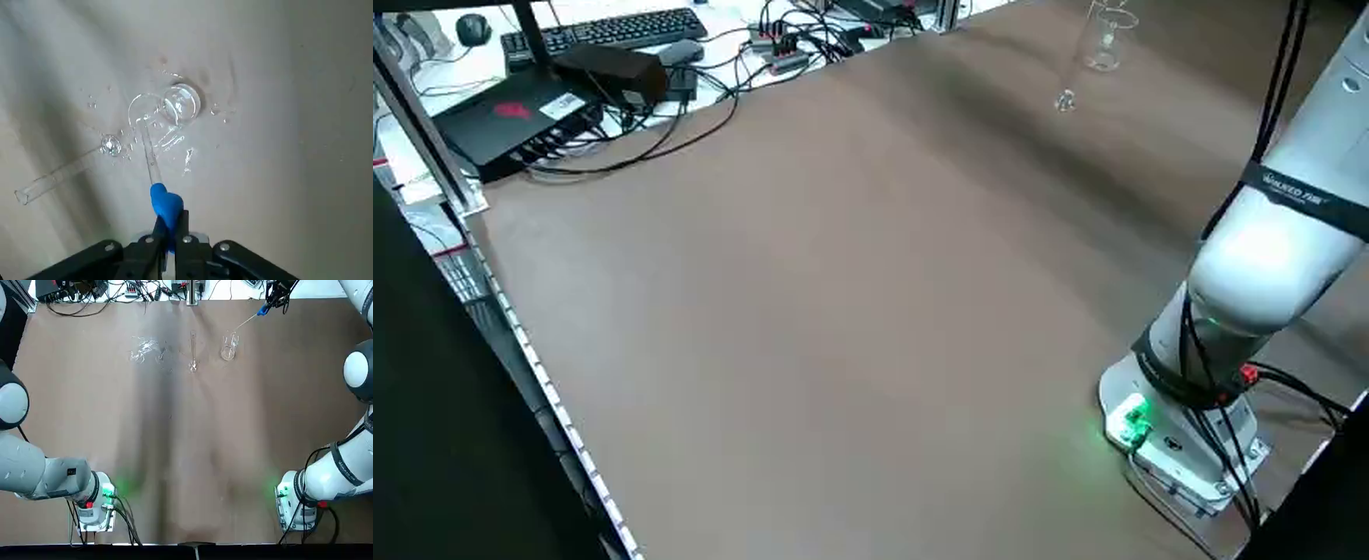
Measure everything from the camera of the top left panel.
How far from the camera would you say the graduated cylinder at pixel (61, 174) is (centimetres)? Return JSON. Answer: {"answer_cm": 44.5}
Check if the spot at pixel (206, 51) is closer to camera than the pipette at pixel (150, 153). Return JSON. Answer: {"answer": true}
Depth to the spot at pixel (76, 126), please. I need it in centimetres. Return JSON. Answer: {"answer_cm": 61.8}
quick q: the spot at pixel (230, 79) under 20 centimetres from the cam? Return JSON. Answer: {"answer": false}
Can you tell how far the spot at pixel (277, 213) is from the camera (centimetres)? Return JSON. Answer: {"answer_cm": 47.8}
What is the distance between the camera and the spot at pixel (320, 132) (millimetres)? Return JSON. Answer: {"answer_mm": 389}
